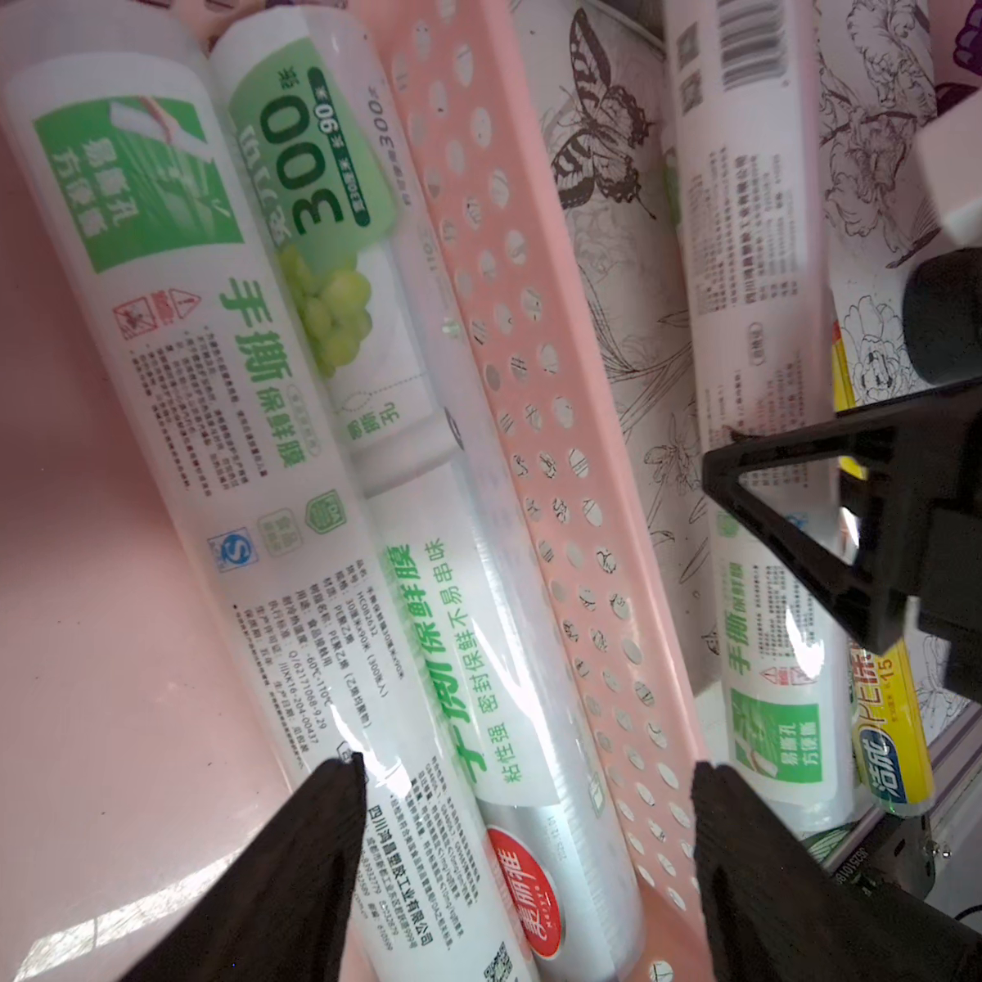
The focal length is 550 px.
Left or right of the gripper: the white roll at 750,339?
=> right
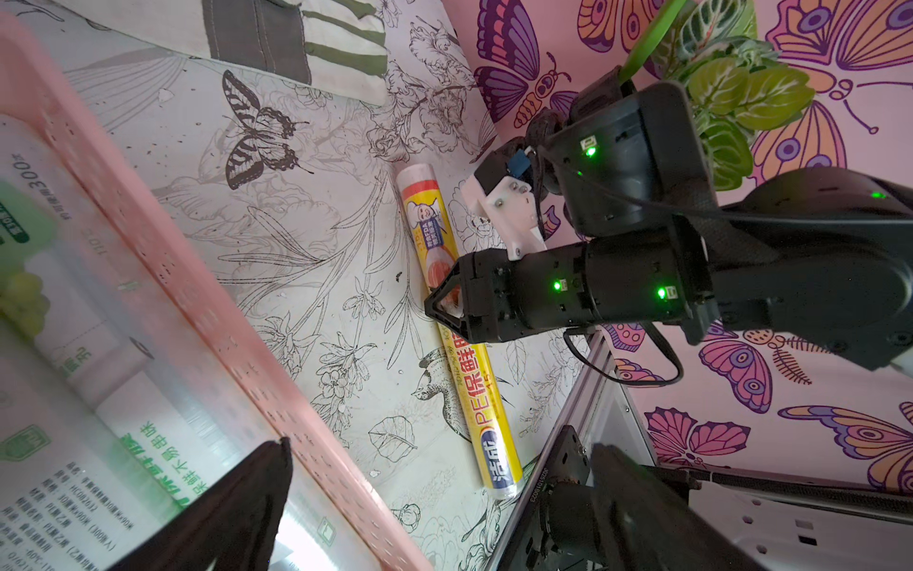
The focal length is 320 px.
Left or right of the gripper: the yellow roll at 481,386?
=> right
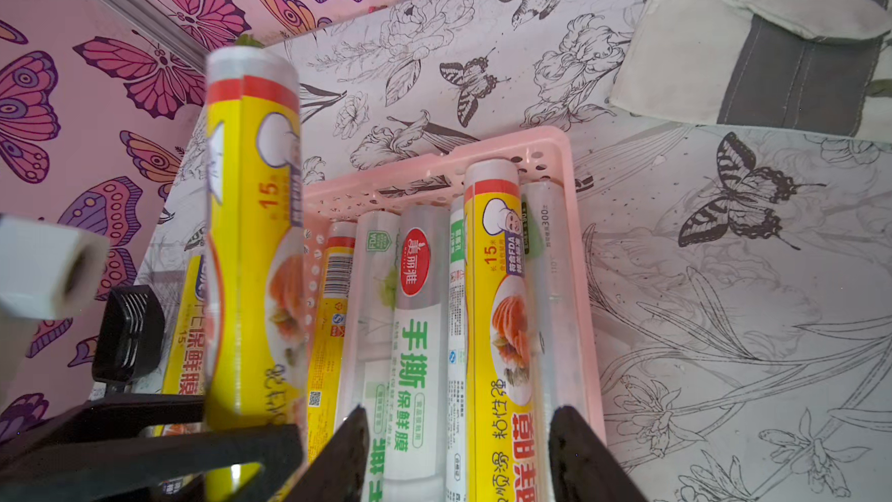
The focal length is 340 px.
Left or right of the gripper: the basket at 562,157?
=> right
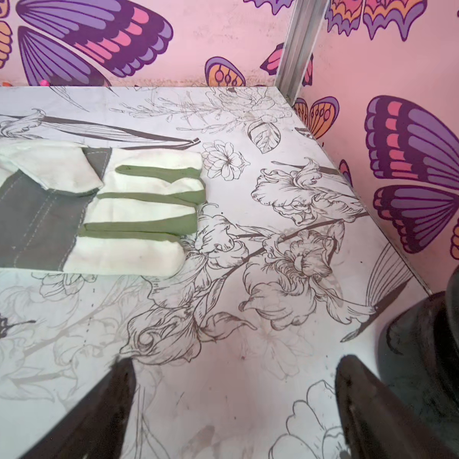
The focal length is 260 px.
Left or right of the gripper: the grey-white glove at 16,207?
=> left
